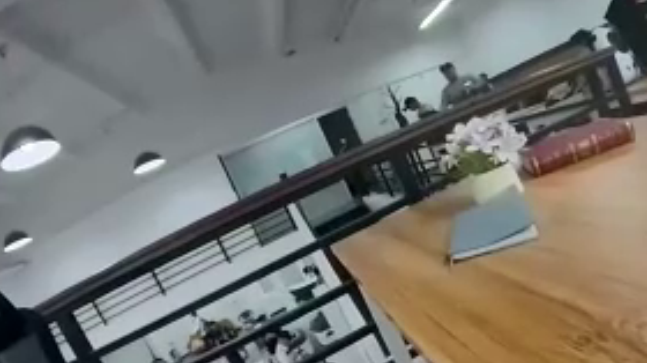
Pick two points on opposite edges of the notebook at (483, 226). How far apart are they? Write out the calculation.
Real span ~ 14.2 cm
Edge pixels: (451, 237), (530, 211)
Span in pixels = sqrt((530 - 451)**2 + (237 - 211)**2) = 83 px
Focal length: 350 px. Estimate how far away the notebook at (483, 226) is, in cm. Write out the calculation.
Depth = focal length * real span / span in pixels = 350 * 14.2 / 83 = 59.9 cm
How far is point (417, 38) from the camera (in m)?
6.044
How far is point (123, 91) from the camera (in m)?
4.285
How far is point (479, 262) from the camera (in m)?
0.507
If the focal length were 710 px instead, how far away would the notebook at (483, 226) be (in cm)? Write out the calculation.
Depth = focal length * real span / span in pixels = 710 * 14.2 / 83 = 121.5 cm
